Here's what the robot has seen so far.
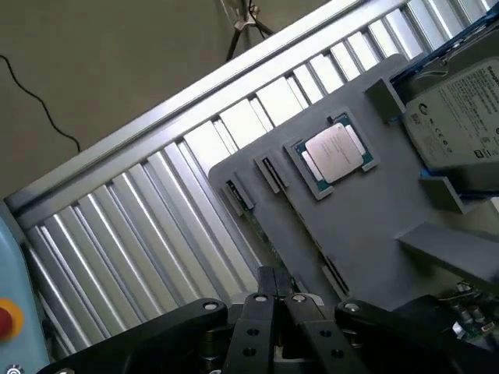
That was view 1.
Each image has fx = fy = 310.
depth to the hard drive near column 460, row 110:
20cm
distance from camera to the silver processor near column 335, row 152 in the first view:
26cm
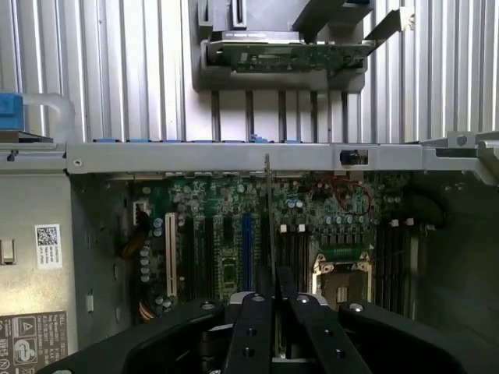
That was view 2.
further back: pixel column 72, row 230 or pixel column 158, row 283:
pixel column 158, row 283
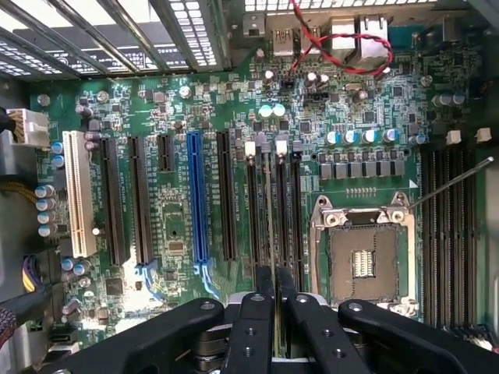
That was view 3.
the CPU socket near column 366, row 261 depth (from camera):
22cm
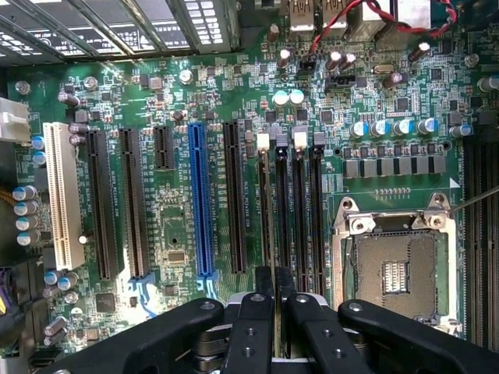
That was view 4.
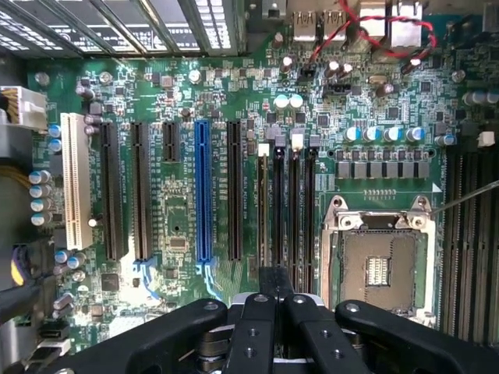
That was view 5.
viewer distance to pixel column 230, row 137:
20cm
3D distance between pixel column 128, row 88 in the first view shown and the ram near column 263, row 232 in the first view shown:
108cm
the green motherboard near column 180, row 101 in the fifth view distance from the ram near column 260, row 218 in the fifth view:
9cm
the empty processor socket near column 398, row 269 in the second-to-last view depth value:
19cm
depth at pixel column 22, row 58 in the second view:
32cm
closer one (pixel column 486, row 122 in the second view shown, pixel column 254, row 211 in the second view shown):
pixel column 254, row 211 in the second view shown
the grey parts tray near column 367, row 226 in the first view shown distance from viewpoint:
28cm
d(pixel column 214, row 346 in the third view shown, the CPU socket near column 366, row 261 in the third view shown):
16cm
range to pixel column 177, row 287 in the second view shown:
33cm
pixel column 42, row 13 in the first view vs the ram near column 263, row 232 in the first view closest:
the ram near column 263, row 232 in the first view
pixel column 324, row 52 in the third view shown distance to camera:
20cm
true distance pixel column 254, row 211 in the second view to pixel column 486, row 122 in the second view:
35cm
